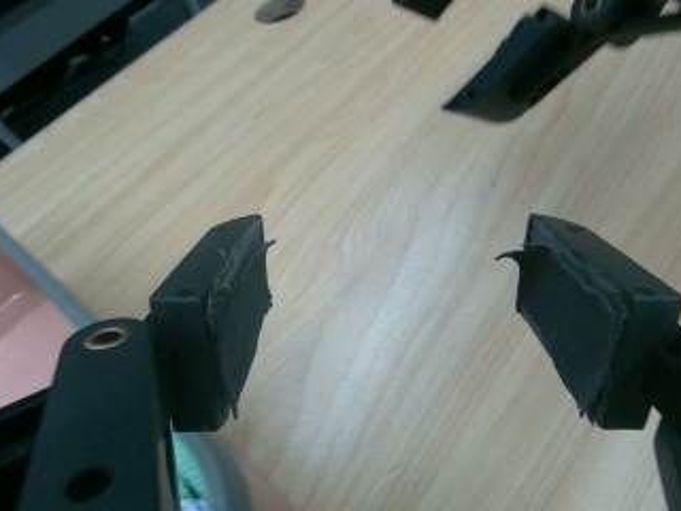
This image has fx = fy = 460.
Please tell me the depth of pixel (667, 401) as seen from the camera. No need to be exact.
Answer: 7 cm
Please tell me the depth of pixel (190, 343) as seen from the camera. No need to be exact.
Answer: 8 cm
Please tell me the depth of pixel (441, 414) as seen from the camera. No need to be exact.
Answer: 20 cm
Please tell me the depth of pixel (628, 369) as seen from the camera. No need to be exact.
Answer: 7 cm
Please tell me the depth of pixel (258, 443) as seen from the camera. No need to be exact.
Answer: 21 cm
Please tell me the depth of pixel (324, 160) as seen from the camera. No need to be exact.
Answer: 31 cm
